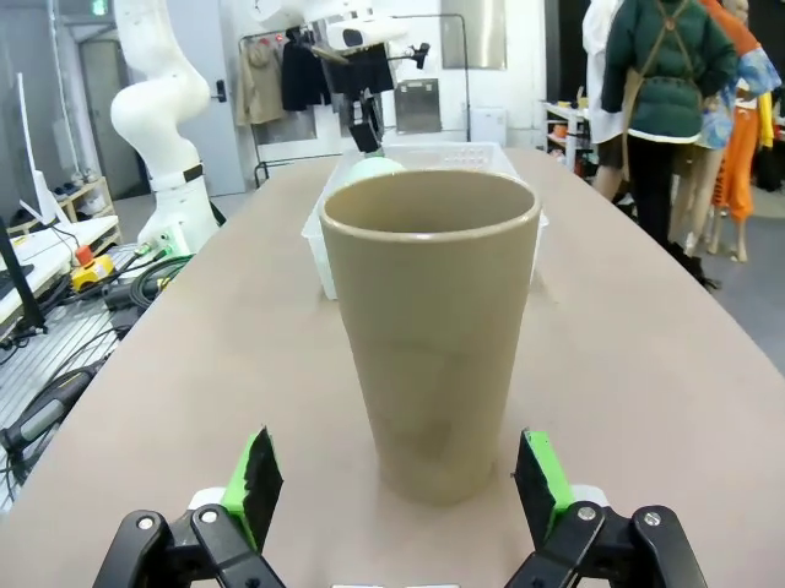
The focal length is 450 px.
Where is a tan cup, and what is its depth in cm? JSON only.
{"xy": [432, 248], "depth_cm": 13.1}
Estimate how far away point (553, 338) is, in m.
0.340
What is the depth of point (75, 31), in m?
2.823
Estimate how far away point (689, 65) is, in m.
1.314
